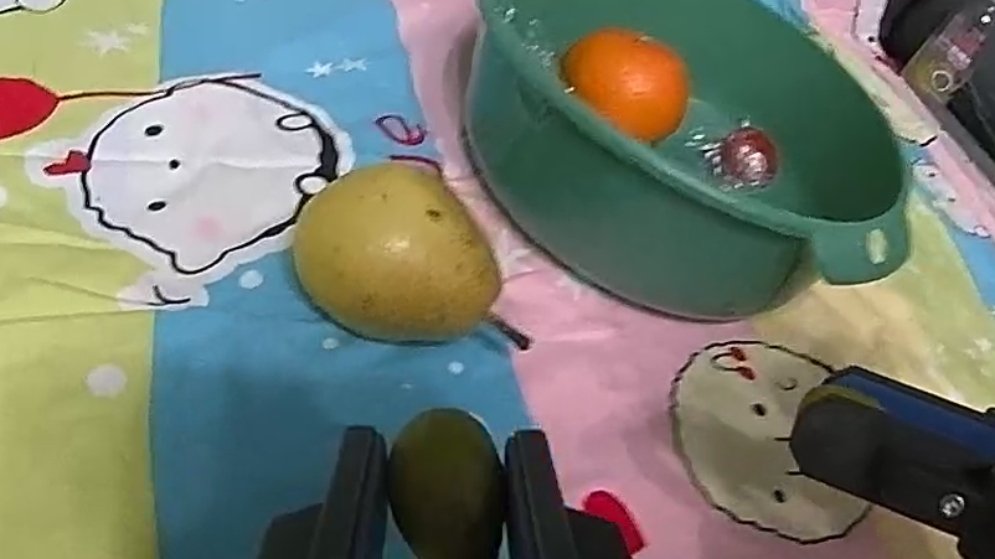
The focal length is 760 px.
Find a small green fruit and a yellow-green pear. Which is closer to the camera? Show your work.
Small green fruit: at (448, 506), depth ≈ 11.3 cm
Yellow-green pear: at (397, 268), depth ≈ 22.0 cm
Comparison: 11.3 < 22.0
Closer to the camera: small green fruit
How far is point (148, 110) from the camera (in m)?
0.286
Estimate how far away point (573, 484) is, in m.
0.231
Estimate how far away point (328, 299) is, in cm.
22.9
